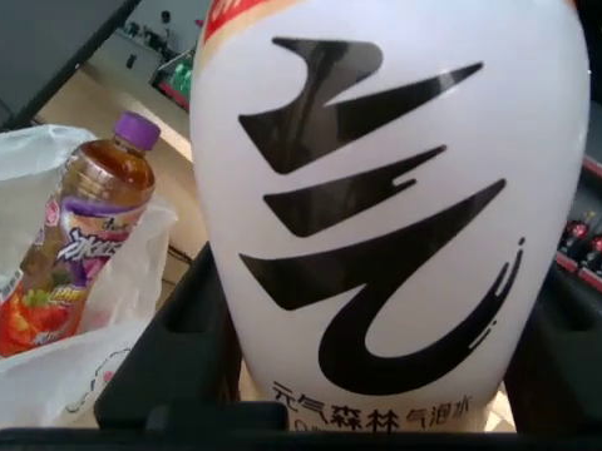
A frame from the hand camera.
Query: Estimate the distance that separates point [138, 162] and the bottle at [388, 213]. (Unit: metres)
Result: Best guess: 0.305 metres.
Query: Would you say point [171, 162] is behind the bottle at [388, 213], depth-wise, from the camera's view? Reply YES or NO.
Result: YES
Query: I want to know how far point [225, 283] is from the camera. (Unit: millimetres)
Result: It's 79 millimetres away.
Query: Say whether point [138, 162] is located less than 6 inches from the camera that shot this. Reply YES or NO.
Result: NO
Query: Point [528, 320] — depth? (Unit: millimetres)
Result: About 79 millimetres.
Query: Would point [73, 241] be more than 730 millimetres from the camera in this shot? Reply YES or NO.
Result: NO
